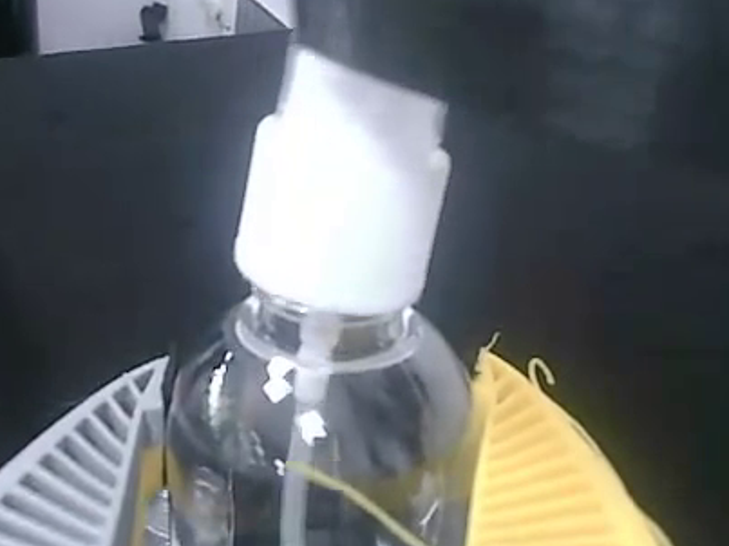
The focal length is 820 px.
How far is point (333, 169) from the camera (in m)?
0.097
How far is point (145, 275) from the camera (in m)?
0.342
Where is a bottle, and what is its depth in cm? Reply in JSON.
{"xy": [324, 398], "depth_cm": 10.4}
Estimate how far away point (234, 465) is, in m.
0.105
